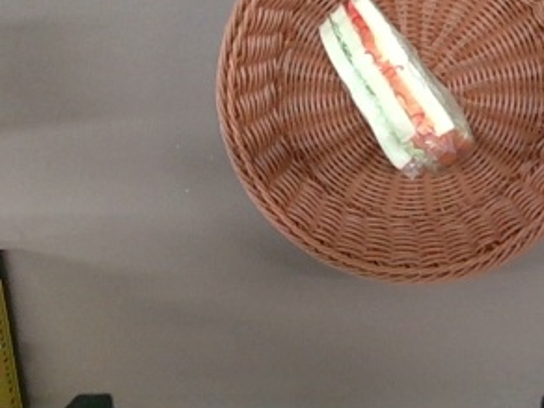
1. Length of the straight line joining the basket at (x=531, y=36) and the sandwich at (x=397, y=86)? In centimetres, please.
13.6
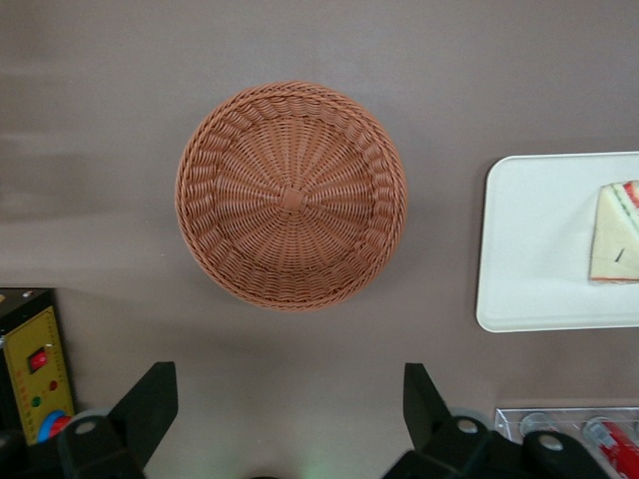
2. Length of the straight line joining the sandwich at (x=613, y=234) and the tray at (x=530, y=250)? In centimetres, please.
11.6
